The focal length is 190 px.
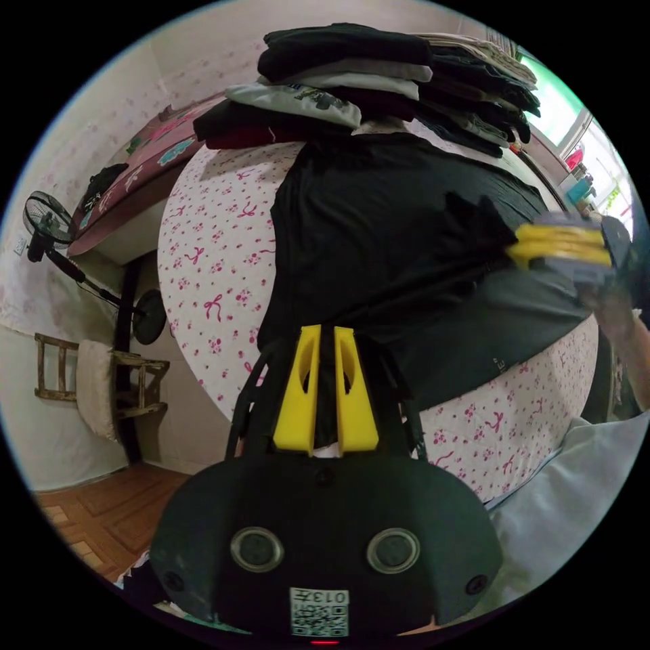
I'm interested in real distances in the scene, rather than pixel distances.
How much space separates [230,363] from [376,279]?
0.565 feet

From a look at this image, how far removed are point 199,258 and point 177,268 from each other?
0.037 meters

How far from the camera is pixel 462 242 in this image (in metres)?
0.199

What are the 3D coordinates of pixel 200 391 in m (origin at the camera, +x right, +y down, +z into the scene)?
(-0.717, 0.344, 0.905)

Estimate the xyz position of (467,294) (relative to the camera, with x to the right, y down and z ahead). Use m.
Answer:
(0.162, -0.041, 0.183)

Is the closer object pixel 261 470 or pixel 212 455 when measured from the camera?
pixel 261 470

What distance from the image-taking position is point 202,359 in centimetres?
17.8

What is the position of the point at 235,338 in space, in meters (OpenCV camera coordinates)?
(-0.094, 0.008, 0.182)

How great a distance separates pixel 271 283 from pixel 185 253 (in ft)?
0.470

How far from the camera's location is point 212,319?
0.186 m

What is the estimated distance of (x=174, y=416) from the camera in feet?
2.862

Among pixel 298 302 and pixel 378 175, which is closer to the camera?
pixel 298 302

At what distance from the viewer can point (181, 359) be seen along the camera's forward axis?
94.4 centimetres

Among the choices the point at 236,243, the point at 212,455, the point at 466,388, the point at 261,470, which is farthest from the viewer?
the point at 212,455

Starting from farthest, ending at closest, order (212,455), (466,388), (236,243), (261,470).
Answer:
(212,455), (236,243), (466,388), (261,470)

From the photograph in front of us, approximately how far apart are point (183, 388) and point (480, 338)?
130.5cm

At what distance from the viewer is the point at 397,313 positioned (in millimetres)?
181

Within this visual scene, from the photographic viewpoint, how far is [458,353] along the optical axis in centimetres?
17.0

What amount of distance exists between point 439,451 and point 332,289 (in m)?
0.207

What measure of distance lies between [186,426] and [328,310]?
1.234 m

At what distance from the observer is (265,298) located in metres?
0.190

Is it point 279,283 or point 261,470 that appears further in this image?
point 279,283

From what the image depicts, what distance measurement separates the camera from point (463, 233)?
0.202m
